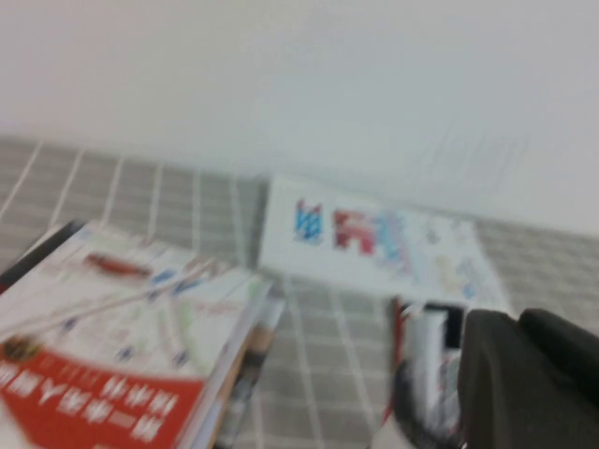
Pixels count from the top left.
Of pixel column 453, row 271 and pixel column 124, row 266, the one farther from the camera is pixel column 453, row 271.
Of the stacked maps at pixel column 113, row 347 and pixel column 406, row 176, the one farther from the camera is pixel column 406, row 176.
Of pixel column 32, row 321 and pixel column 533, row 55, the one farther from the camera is pixel column 533, row 55.
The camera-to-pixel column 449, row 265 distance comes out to 68.1 centimeters.
